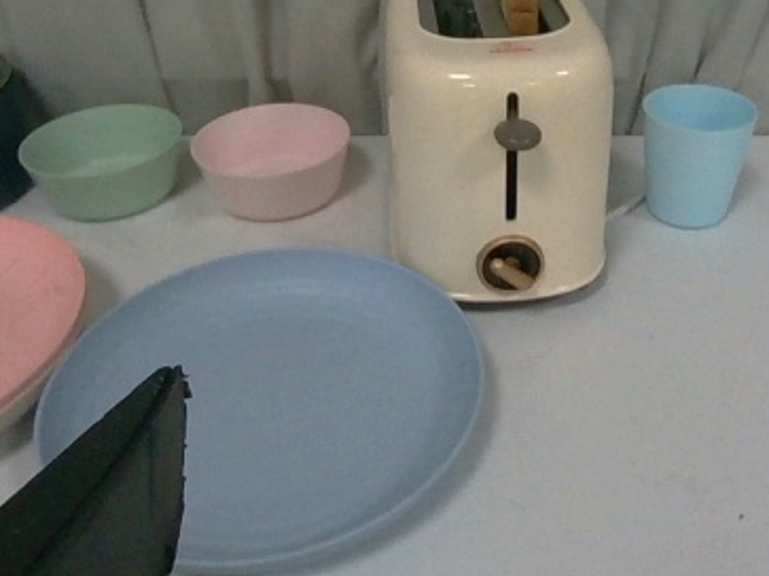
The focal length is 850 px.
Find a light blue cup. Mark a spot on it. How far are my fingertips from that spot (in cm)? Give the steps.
Where the fingertips would meet: pixel (493, 373), depth ≈ 10.0 cm
Light blue cup: pixel (695, 126), depth ≈ 61.0 cm
Ahead = object depth - fingertip depth = 61.0 - 10.0 = 51.0 cm
Right of the fingertips ≈ 18.7 cm
Down from the fingertips ≈ -6.4 cm
Distance = √(ahead² + right² + down²) = √(51.0² + 18.7² + (-6.4)²) = 54.7 cm
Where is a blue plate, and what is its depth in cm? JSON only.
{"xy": [329, 363], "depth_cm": 47.6}
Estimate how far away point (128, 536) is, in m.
0.083
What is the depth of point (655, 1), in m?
0.639
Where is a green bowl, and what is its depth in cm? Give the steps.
Pixel: (102, 140)
Edge pixels: (22, 162), (176, 162)
Size in pixels = 176 - 22 = 154 px
Physical size ≈ 11.3 cm
Distance from the camera = focal length · physical size / size in pixels = 850 · 11.3 / 154 = 62.4 cm
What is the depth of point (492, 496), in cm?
40.1
